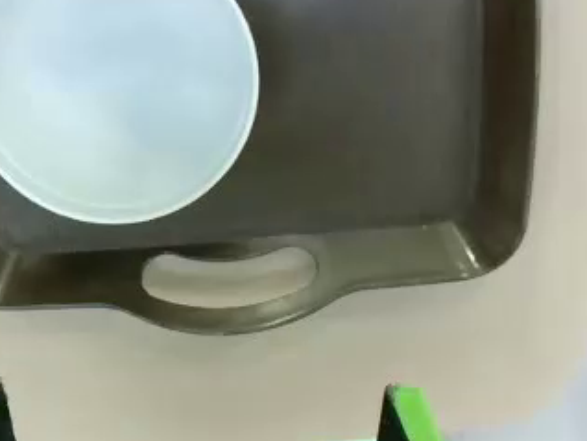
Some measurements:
Input: Q: distance between the point at [473, 357] and the point at [473, 262]?
a. 8 cm b. 13 cm
Output: a. 8 cm
Input: I'd like the distance from the camera to the point at [279, 429].
a. 74 cm b. 39 cm c. 140 cm
Output: b. 39 cm
Input: At what distance from the camera does the point at [381, 347] appear?
a. 37 cm b. 9 cm c. 23 cm d. 14 cm
Output: a. 37 cm
Input: please estimate depth for the point at [13, 170]
a. 89 cm b. 47 cm c. 25 cm d. 169 cm
Output: c. 25 cm
